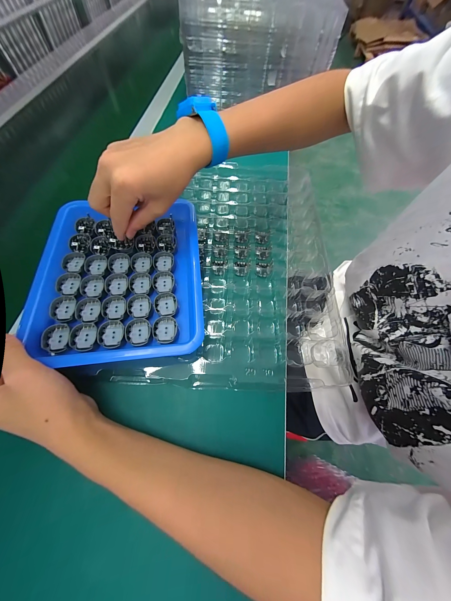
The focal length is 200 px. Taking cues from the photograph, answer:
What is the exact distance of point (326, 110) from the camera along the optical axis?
240 millimetres

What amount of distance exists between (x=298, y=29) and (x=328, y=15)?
0.052 metres

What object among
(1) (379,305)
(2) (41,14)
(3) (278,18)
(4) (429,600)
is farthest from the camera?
(2) (41,14)

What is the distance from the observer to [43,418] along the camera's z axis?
0.159 m

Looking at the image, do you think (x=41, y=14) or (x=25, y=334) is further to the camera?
(x=41, y=14)

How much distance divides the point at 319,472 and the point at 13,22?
1872mm

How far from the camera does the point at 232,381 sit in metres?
0.230

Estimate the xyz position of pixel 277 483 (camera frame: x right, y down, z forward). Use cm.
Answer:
(4.3, 15.3, 17.0)

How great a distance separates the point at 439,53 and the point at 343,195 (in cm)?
151.3

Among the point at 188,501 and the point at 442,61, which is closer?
the point at 188,501

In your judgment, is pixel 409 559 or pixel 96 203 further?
pixel 96 203

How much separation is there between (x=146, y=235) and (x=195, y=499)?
0.273 meters

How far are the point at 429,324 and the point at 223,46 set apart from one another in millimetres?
589

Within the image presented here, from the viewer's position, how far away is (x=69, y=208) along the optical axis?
0.262 meters

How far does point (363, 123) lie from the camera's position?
234 millimetres

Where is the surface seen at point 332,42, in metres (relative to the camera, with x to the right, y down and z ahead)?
(0.202, -0.487, 0.386)

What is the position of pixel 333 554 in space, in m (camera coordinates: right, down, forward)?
(0.069, 0.163, 0.131)

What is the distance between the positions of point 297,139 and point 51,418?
1.275ft

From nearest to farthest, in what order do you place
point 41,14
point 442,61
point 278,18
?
point 442,61 < point 278,18 < point 41,14

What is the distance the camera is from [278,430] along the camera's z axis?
8.43 inches

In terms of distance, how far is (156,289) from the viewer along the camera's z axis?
0.787 feet

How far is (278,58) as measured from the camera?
404mm

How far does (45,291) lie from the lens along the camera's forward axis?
216 millimetres
